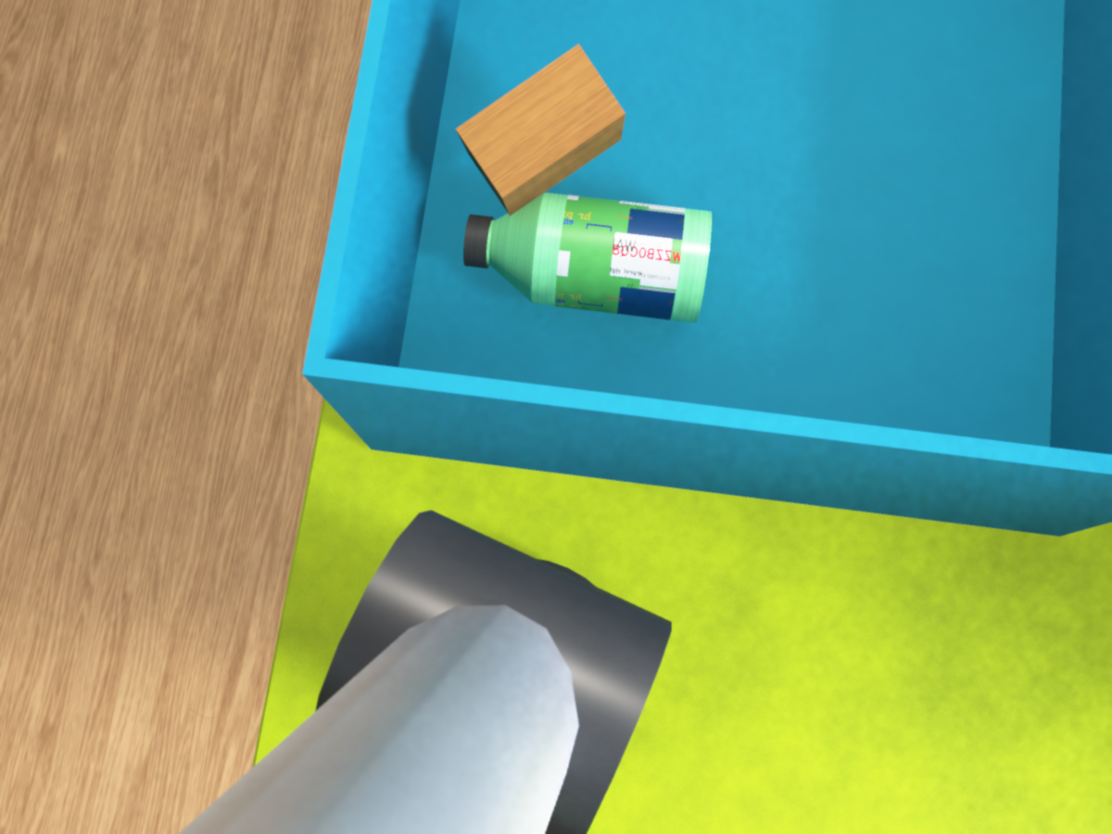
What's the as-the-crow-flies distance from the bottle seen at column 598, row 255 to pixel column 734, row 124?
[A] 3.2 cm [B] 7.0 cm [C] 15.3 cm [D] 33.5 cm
C

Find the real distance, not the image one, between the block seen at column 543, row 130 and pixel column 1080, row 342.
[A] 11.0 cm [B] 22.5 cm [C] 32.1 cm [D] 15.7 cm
C

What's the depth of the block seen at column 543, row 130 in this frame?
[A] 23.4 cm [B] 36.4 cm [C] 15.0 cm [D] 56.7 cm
D

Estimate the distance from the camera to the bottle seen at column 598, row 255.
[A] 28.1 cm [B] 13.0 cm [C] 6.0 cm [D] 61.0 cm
D

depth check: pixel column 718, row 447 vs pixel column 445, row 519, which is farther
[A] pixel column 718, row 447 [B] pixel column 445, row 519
A

